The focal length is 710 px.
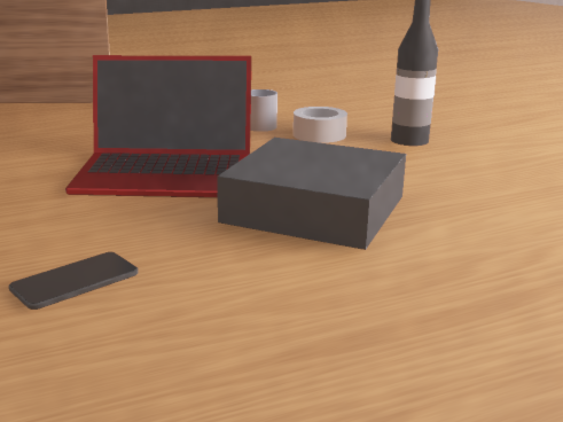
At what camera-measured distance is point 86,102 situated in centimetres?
174.2

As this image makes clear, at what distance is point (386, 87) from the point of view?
6.378ft

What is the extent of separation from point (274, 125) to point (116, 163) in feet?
1.327

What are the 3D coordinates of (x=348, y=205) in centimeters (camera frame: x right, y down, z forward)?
(9.0, -0.7, 97.8)

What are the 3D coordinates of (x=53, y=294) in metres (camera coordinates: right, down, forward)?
(-0.274, 0.100, 0.834)

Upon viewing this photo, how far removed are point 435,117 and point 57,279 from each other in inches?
41.44

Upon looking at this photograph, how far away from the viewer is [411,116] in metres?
1.427

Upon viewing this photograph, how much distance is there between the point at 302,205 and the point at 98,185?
0.378 meters

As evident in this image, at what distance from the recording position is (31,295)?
82.9cm

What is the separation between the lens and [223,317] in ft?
2.674

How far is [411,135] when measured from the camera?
1.442 meters

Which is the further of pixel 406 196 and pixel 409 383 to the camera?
pixel 406 196

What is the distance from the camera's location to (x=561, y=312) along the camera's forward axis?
852 millimetres

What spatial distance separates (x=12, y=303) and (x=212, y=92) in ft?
2.068

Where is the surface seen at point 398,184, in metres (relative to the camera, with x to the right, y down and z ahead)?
(0.182, -0.042, 1.134)

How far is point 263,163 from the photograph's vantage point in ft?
3.597

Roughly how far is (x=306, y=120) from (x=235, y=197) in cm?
45.9

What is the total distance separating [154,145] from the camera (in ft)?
4.385

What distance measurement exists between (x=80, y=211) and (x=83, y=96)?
72.4cm
